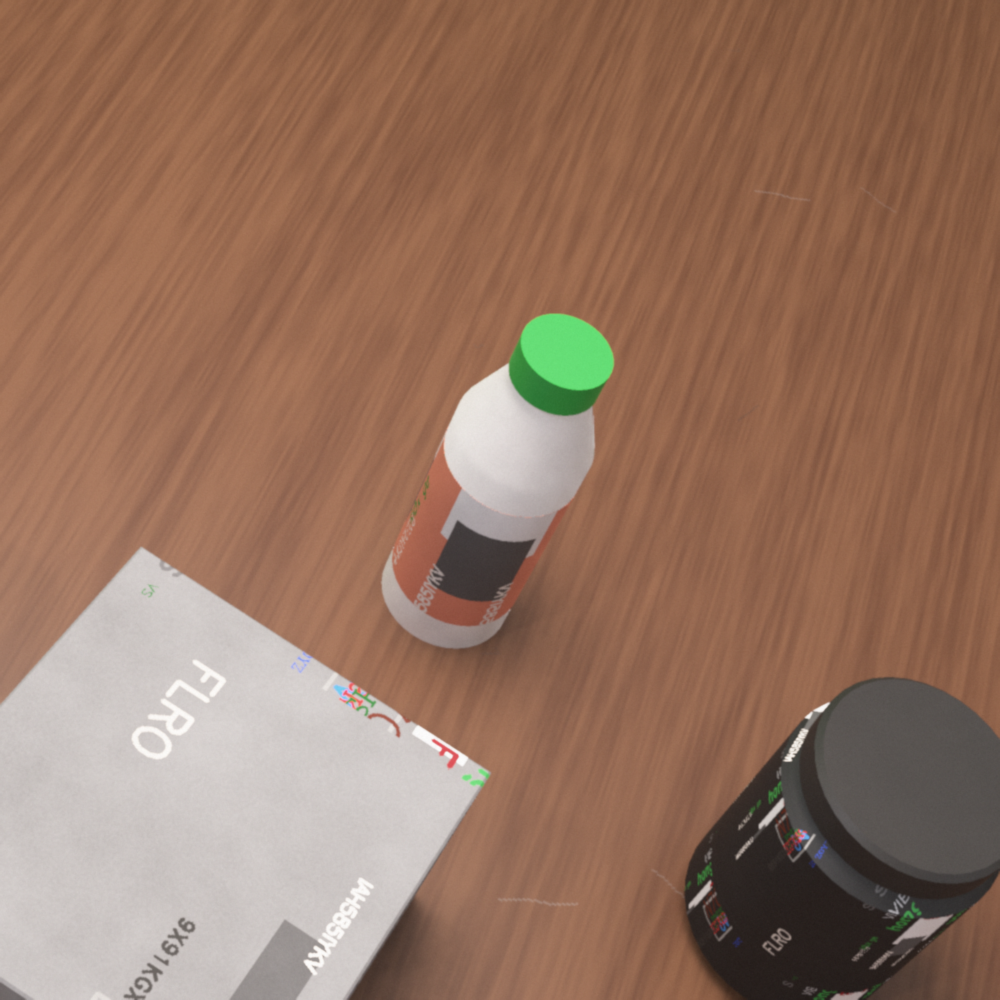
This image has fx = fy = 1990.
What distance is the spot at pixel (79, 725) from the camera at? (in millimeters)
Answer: The estimated depth of the spot at pixel (79, 725) from the camera is 545 mm.
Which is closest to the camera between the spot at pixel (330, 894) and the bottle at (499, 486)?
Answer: In the depth comparison of the spot at pixel (330, 894) and the bottle at (499, 486), the closer one is the spot at pixel (330, 894).
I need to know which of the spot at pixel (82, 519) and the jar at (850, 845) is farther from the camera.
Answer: Of the spot at pixel (82, 519) and the jar at (850, 845), the one sitting further away is the spot at pixel (82, 519).
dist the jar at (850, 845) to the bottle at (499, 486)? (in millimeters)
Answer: The distance from the jar at (850, 845) to the bottle at (499, 486) is 155 mm.
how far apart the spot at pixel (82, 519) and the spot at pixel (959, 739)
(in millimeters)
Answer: distance from the spot at pixel (82, 519) to the spot at pixel (959, 739) is roughly 303 mm
